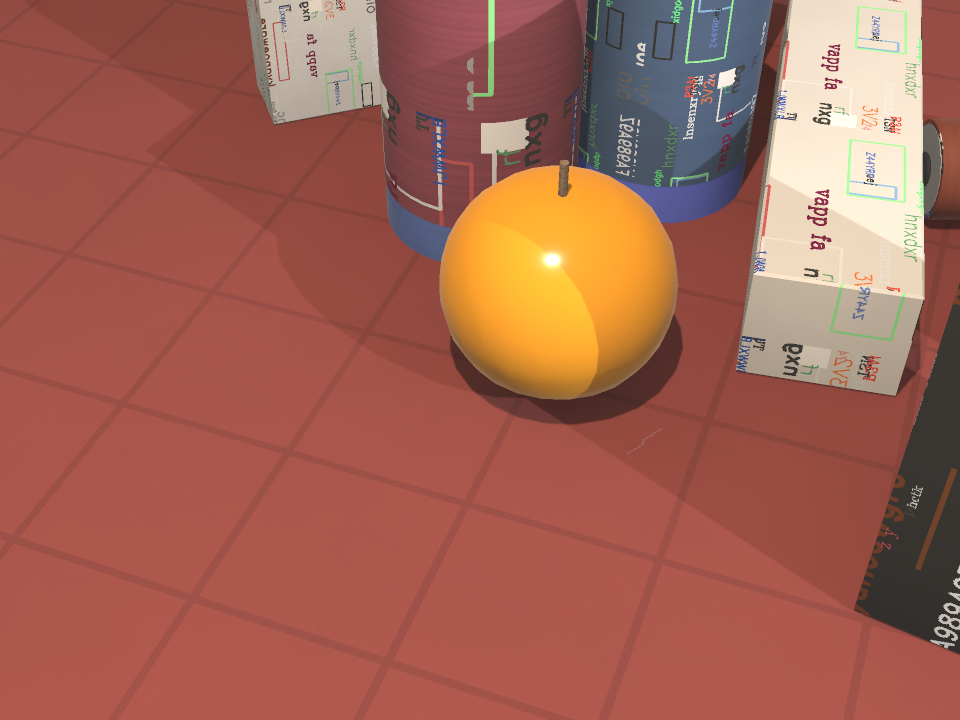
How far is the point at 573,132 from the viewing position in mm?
415

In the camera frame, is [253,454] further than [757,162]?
No

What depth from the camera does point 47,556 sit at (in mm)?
343

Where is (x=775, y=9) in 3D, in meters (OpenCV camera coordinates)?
(0.122, -0.145, 0.551)

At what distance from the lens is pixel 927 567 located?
1.014 ft

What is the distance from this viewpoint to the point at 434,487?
361 mm

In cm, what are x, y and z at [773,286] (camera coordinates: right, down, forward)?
(8.1, -2.0, 36.9)

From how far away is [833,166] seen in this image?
1.325 ft

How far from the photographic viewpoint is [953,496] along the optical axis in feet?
0.96

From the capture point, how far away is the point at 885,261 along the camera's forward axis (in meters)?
0.37

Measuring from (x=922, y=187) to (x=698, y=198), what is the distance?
0.07m

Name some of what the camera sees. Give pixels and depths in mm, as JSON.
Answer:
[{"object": "box", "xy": [840, 200], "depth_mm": 391}]

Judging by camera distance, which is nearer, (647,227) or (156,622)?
(156,622)

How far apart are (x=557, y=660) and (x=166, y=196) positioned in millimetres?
225

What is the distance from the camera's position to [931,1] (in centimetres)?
55.6

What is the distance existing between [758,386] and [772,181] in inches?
2.44

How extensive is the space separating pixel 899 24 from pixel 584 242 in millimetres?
191

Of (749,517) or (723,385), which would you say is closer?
(749,517)
